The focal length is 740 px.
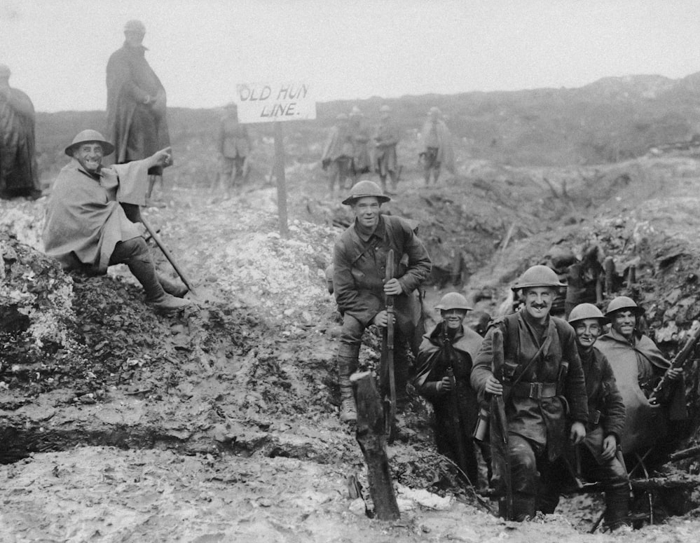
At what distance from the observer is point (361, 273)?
6250 millimetres

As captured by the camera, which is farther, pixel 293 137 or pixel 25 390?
pixel 293 137

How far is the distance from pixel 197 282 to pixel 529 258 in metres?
5.99

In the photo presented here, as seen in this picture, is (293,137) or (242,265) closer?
(242,265)

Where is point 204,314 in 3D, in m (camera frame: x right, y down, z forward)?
(-1.41, 0.42, 7.14)

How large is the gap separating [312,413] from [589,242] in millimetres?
6222

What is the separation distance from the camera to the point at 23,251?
637cm

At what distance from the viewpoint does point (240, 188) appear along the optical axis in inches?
682

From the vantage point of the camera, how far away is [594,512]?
7754 mm

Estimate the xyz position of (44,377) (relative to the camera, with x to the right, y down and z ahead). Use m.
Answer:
(-2.44, 0.85, 5.89)

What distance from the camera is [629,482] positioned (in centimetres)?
602

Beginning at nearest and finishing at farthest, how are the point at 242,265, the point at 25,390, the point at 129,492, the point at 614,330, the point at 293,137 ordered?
the point at 129,492 → the point at 25,390 → the point at 614,330 → the point at 242,265 → the point at 293,137

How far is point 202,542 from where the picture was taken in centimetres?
431

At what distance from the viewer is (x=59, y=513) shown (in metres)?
4.46

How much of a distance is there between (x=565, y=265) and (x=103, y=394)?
7.12m

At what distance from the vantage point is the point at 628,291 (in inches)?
356

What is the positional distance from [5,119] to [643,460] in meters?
8.96

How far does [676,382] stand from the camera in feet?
21.9

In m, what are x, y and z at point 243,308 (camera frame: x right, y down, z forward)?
(-1.09, 0.38, 7.57)

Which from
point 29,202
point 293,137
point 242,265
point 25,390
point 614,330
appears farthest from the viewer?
point 293,137

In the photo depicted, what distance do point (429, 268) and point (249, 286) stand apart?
2.40 meters

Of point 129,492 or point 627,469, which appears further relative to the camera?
point 627,469

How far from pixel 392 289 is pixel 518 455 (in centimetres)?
162
